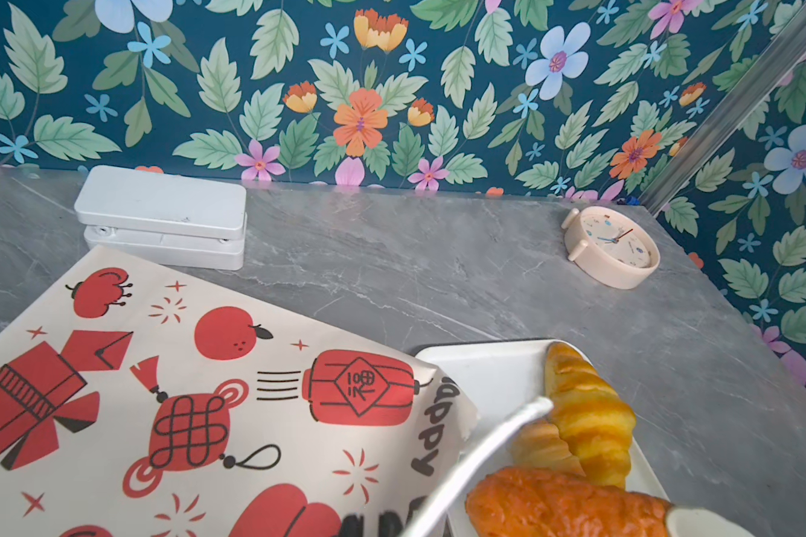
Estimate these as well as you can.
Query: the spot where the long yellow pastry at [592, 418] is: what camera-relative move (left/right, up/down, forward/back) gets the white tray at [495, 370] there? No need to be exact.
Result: right: 7 centimetres, down: 3 centimetres, back: 6 centimetres
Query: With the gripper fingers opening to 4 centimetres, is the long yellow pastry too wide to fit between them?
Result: yes
